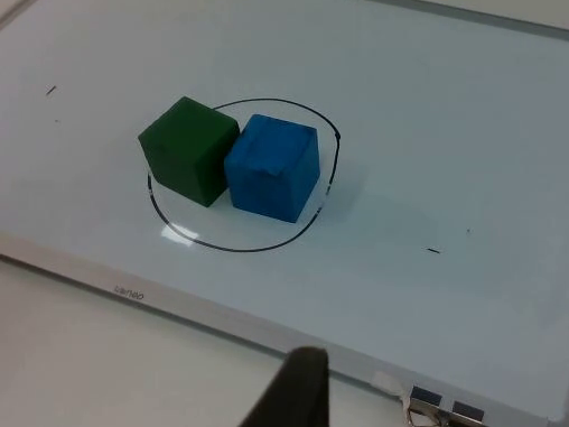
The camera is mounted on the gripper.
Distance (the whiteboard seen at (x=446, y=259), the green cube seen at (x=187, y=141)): 0.194 meters
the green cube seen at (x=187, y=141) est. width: 0.057 meters
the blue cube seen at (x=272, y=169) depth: 0.446 meters
